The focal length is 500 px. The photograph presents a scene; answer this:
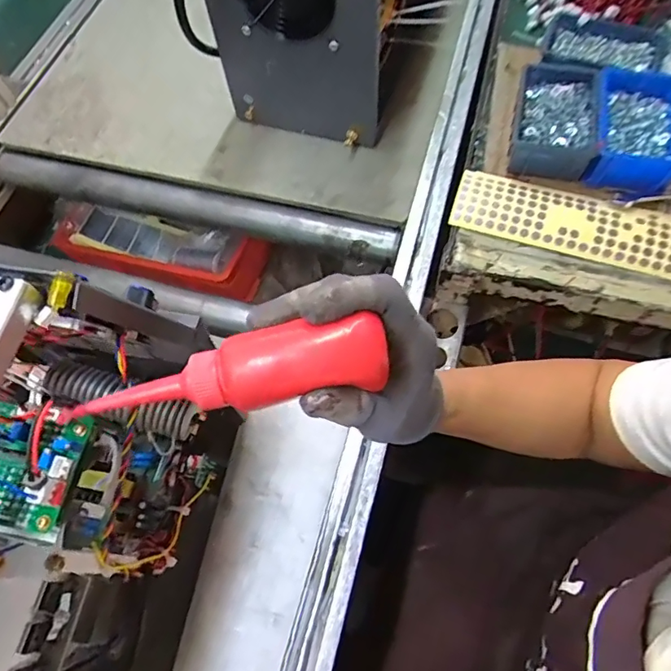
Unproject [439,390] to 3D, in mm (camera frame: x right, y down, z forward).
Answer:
(68, 36, 324)

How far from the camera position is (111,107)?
27.46 inches

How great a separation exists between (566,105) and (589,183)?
107 mm

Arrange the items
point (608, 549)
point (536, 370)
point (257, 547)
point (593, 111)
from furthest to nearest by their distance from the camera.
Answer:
point (593, 111)
point (257, 547)
point (536, 370)
point (608, 549)

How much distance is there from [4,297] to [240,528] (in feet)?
1.02

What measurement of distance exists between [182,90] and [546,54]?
48.0cm

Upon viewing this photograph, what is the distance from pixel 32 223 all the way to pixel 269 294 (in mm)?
430

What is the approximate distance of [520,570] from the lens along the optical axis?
0.54 metres

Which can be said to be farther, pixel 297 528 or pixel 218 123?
pixel 218 123

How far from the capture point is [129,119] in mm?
683

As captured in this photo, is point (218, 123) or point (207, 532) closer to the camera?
point (207, 532)

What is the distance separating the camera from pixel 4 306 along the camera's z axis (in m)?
0.24

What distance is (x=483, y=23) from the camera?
0.81 m

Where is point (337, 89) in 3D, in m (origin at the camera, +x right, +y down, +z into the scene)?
(0.002, -0.300, 0.606)

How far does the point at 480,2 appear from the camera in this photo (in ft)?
2.76

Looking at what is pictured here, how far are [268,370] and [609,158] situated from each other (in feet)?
1.71

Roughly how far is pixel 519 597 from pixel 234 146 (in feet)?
2.13

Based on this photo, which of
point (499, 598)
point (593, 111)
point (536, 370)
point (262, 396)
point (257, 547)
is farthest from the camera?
point (593, 111)

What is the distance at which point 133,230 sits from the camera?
34.40 inches

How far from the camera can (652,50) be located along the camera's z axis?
26.53 inches

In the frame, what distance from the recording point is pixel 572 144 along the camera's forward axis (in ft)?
1.96

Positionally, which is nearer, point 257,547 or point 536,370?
point 536,370

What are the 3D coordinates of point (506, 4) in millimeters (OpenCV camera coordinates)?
(277, -537, 806)
